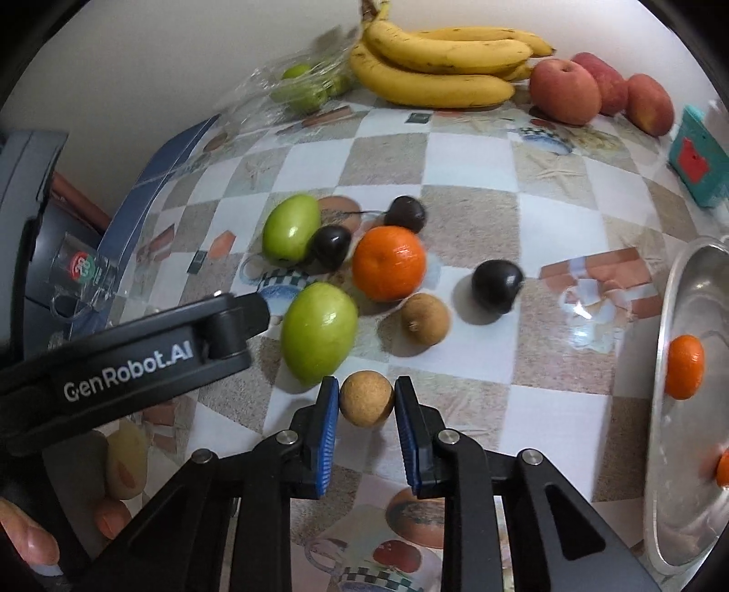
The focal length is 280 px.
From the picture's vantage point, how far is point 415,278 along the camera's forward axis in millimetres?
137

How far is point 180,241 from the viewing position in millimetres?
249

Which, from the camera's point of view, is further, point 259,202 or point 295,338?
point 259,202

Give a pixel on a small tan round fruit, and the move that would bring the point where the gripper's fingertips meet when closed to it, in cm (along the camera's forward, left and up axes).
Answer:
[366, 397], offset (-1.6, 0.0, 0.1)

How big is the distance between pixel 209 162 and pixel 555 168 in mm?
385

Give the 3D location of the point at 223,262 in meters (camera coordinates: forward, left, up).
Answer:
(0.214, 0.119, 0.043)

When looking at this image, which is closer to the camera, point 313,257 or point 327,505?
point 327,505

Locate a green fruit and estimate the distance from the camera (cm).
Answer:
(318,338), 13.1 cm

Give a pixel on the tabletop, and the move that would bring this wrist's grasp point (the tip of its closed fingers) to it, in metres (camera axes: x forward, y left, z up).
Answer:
(469,214), offset (0.031, -0.067, 0.099)

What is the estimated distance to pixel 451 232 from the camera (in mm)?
161

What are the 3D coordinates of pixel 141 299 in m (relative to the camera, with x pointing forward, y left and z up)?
(0.245, 0.251, 0.015)

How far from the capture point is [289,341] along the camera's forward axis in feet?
0.444

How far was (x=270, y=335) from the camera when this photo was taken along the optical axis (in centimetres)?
17.6

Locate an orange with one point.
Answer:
(388, 263)

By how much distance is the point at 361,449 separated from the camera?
136mm

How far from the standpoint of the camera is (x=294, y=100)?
0.241 meters

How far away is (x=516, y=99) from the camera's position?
191 mm

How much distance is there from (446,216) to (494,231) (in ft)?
0.105

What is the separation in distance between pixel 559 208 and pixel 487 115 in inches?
4.70

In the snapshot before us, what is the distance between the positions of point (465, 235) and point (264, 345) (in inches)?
5.75
